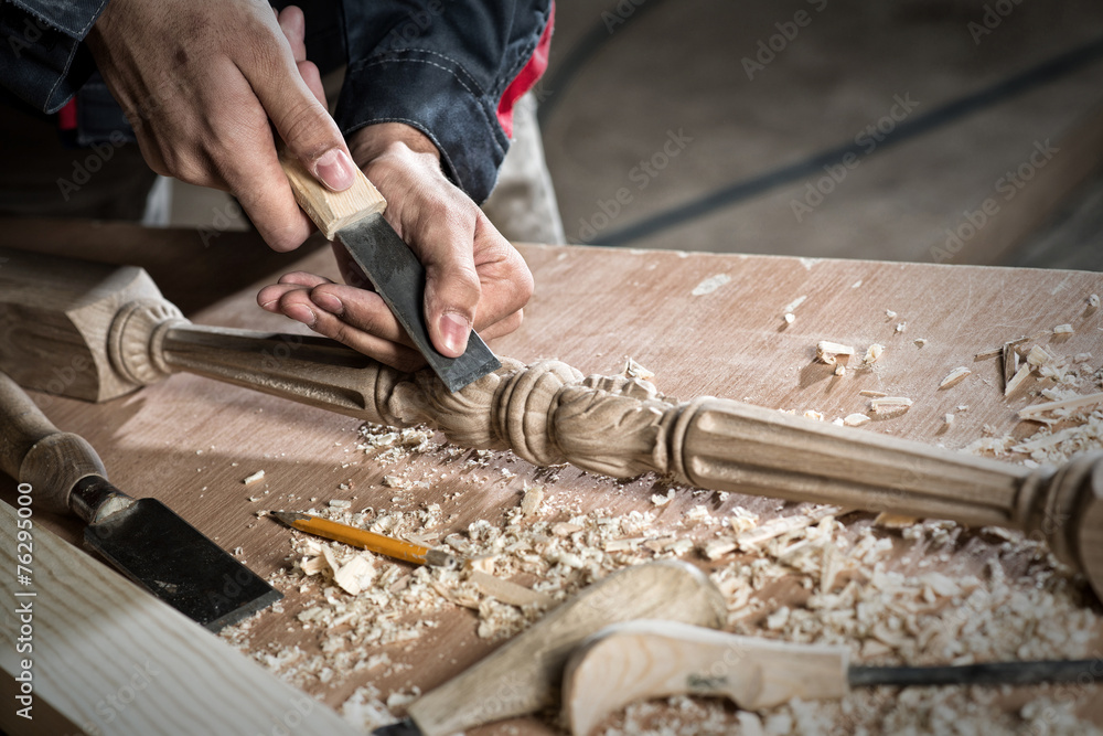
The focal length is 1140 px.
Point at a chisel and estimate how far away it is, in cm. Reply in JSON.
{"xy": [383, 265], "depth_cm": 66.6}
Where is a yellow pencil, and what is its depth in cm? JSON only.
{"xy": [365, 540], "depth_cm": 64.9}
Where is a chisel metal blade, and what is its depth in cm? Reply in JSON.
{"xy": [179, 565], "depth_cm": 64.0}
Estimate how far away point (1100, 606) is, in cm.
54.1
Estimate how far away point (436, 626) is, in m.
0.599
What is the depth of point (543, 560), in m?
0.626
